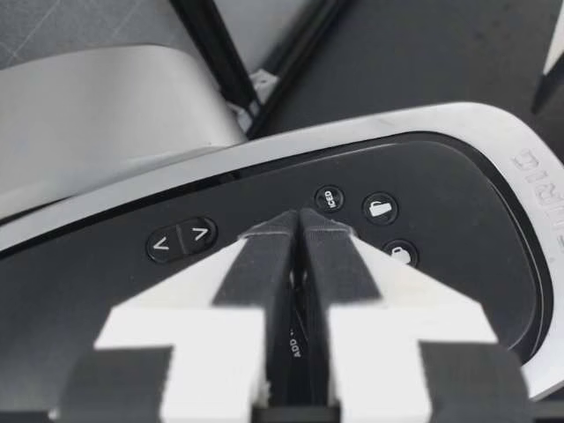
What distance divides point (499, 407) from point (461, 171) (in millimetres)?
114

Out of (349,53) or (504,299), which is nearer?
(504,299)

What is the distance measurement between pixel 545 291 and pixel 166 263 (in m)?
0.10

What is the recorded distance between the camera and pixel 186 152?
177 millimetres

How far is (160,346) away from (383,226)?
0.337ft

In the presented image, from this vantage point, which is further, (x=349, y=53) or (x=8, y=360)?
(x=349, y=53)

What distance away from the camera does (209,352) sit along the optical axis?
61 millimetres

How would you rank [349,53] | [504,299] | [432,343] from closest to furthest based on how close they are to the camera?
[432,343] < [504,299] < [349,53]

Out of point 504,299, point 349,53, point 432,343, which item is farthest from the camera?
point 349,53

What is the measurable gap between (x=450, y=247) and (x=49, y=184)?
0.12m

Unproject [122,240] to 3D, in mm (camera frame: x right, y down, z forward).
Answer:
(-50, 9, 157)

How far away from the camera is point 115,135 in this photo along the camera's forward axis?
18.1 centimetres

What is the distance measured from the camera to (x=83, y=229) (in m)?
0.16

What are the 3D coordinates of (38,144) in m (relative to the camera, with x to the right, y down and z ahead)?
(-0.084, -0.021, 0.180)

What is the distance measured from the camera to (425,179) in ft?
0.52

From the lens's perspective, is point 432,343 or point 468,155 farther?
point 468,155

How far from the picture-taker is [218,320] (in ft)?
0.22

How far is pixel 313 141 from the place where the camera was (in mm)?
165

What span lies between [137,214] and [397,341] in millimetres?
112

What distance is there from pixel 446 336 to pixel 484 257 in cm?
9.7

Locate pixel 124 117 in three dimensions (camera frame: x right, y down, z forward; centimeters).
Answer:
(-5.8, -3.0, 18.5)

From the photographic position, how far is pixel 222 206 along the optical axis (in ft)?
0.52

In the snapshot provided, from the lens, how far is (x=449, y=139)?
0.17 m
